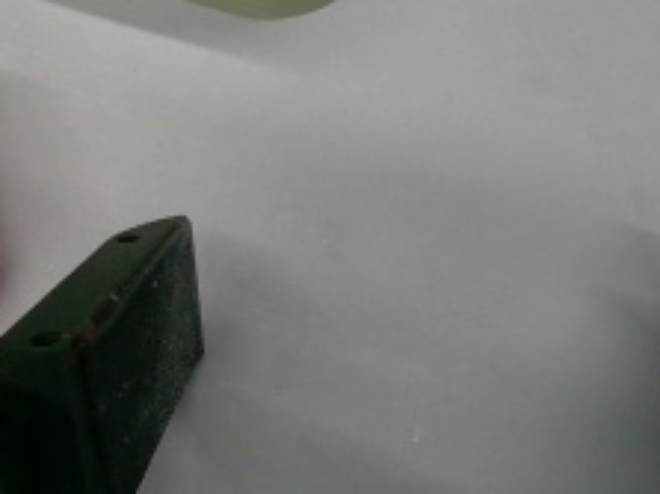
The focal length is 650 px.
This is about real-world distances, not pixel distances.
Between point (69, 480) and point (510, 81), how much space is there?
10.2cm

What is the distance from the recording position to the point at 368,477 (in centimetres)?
9.4

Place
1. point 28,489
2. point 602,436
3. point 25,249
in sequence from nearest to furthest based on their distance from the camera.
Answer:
1. point 28,489
2. point 602,436
3. point 25,249

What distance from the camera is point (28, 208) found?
4.66 inches

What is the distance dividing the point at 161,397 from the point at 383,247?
0.047 m

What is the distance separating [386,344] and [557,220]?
38 mm

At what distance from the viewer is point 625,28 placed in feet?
0.425

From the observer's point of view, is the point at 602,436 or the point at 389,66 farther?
the point at 389,66

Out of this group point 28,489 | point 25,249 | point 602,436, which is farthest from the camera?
point 25,249

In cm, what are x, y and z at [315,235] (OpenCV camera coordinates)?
(-0.2, -0.2, 11.2)

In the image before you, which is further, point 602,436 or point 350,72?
point 350,72

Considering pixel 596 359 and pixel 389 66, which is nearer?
pixel 596 359

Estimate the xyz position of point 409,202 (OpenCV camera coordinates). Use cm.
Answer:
(1.4, -0.8, 11.4)

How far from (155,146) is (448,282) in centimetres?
6.0

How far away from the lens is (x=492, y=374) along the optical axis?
0.326ft

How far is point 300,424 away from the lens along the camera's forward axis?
0.098 metres

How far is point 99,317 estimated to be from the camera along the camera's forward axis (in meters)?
0.066

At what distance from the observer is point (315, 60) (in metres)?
0.130

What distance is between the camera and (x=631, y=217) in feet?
0.361

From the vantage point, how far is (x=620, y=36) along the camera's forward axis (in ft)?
0.422

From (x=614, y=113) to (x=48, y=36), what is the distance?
0.379ft

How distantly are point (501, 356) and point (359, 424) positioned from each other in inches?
0.97

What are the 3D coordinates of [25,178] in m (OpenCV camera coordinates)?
(-0.055, -0.012, 0.121)
